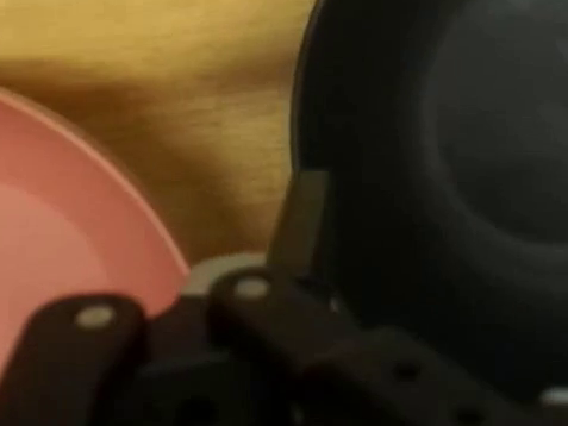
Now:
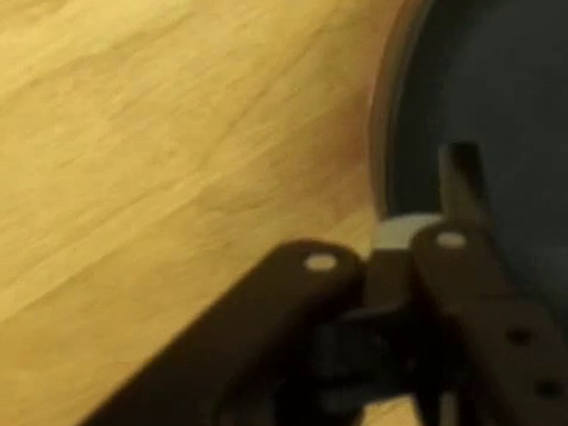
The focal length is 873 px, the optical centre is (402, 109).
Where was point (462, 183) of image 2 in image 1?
on the gripper
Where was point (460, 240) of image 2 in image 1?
on the gripper
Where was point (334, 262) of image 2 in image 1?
on the gripper
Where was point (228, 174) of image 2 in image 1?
out of view
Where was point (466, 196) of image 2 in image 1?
on the gripper
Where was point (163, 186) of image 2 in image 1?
out of view
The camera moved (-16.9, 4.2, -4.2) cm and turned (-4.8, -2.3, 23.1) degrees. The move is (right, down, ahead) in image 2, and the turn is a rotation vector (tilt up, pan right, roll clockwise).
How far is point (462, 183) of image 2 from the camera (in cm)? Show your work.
Match in image 1: it moves with the camera, so can't triangulate
Depth ≈ 14.7 cm
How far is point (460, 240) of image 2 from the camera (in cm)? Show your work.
Match in image 1: it moves with the camera, so can't triangulate
Depth ≈ 12.6 cm
